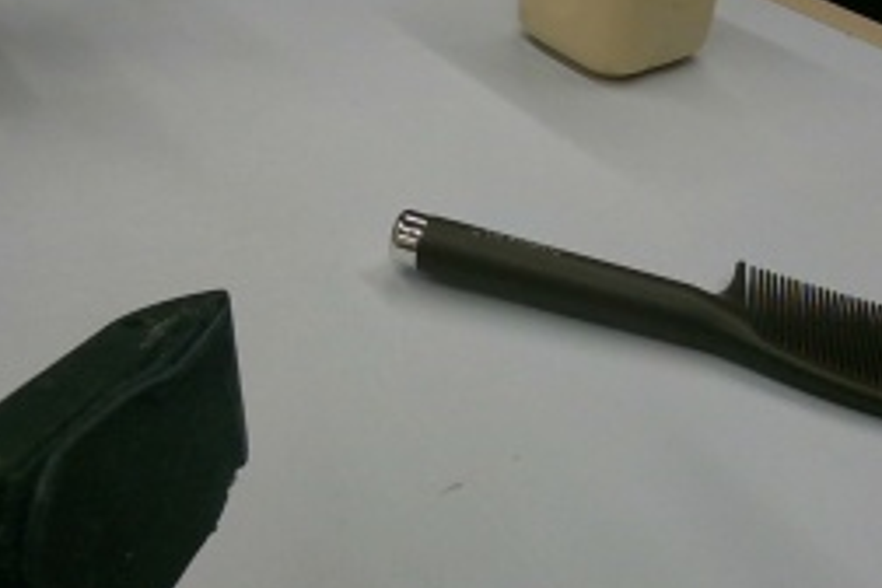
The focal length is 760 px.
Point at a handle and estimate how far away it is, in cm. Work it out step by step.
Location: (533, 274)
Edges: (395, 236), (746, 332)
Size in pixels = √((746 − 395)² + (332 − 236)²) = 364 px
Physical size ≈ 11.3 cm
Depth = focal length × physical size / size in pixels = 760 × 11.3 / 364 = 23.6 cm
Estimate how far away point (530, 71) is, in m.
0.377
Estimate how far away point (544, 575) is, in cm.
17.8
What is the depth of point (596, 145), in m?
0.331
